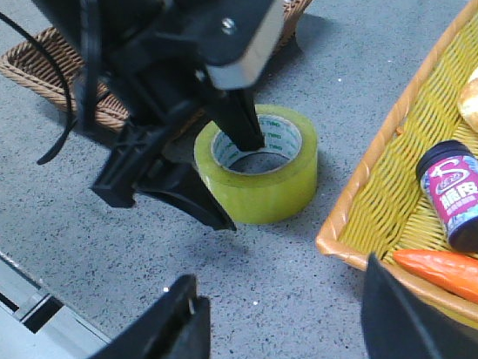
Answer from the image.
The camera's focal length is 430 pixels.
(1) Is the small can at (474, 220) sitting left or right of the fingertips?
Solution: right
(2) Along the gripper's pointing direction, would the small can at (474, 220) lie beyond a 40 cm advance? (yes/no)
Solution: no
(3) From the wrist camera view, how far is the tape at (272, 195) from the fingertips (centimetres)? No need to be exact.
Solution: 24 cm
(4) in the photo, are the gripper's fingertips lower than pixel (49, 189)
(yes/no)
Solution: yes
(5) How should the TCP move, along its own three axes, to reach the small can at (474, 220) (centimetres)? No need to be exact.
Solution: 14 cm to the right, 6 cm down, 18 cm forward
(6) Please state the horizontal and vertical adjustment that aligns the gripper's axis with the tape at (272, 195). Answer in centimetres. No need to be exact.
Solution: 1 cm to the left, 6 cm down
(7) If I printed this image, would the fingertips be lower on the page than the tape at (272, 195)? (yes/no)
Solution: yes
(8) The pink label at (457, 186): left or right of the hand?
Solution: right
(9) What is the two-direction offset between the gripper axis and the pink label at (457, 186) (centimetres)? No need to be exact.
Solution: 13 cm to the right, 4 cm down
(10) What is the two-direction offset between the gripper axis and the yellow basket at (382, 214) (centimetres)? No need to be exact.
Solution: 8 cm to the right, 7 cm down
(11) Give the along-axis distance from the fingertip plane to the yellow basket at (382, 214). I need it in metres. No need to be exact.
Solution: 0.21 m
